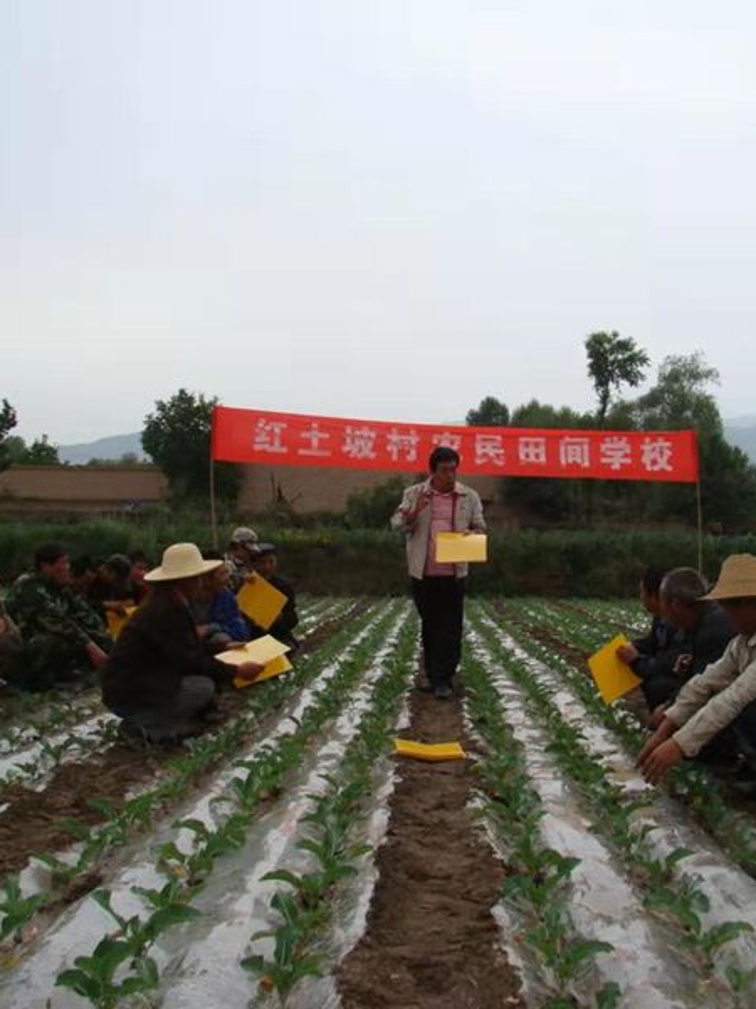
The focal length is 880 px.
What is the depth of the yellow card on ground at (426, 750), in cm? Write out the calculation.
Edge pixels: (395, 749), (466, 753)
True span ≈ 38.9 cm
Span in the image = √((466 - 395)² + (753 - 749)²) = 71 px
Distance = focal length × true span / span in the image = 880 × 38.9 / 71 = 482.1 cm
